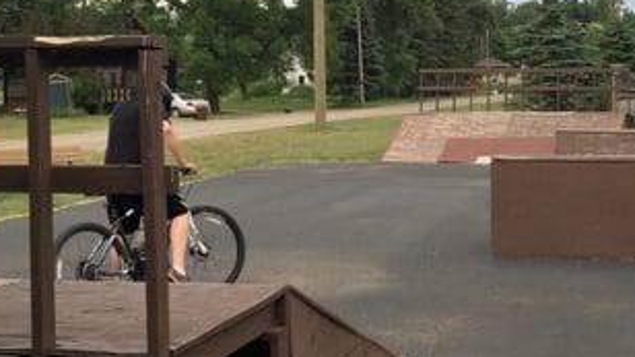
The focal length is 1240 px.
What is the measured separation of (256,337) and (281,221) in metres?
8.97

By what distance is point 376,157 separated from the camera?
948 inches

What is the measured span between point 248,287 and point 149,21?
169ft

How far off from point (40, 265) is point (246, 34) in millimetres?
54359

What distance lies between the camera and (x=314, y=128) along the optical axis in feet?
116

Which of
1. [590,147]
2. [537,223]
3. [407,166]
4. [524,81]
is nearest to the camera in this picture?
[537,223]

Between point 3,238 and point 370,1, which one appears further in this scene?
point 370,1

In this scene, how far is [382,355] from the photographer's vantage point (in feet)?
19.4

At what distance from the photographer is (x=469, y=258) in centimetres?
1055

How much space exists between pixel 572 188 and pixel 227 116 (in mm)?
44785

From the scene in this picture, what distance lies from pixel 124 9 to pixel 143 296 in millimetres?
52742

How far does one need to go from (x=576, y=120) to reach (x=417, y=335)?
1873 centimetres

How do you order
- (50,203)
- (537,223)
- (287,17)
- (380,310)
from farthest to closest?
(287,17) → (537,223) → (380,310) → (50,203)

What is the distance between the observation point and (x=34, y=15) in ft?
177

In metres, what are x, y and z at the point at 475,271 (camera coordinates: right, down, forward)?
(1.25, 0.74, 9.90)

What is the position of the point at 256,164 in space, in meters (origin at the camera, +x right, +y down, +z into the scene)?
(-1.10, -0.26, 22.43)

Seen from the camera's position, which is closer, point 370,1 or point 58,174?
point 58,174

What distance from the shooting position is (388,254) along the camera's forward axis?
1081 centimetres

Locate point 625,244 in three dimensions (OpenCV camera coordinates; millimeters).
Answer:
(2591, 554, 10452)

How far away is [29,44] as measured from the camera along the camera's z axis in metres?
3.59

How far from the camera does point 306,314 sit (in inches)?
190

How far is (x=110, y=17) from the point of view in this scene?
185 feet

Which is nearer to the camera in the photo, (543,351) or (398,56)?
(543,351)
